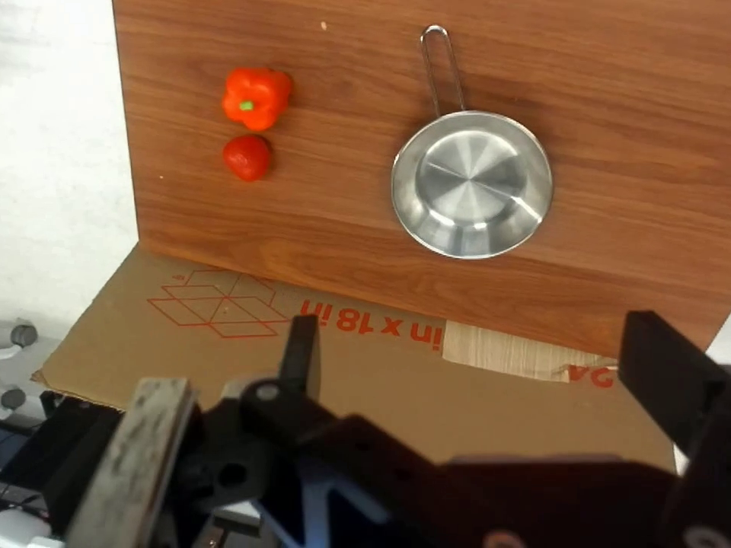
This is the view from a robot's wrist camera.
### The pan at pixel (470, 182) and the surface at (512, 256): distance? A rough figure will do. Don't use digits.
nine centimetres

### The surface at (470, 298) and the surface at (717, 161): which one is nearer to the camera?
the surface at (717, 161)

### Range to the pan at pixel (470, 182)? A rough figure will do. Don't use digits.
forty-nine centimetres

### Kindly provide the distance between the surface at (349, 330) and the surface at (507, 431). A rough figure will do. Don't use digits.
nineteen centimetres

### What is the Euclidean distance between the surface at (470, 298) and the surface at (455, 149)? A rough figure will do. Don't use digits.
sixteen centimetres

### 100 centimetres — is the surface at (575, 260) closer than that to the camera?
yes

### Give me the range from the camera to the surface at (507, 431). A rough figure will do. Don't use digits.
fifty-two centimetres

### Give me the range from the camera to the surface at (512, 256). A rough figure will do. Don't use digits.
fifty-three centimetres

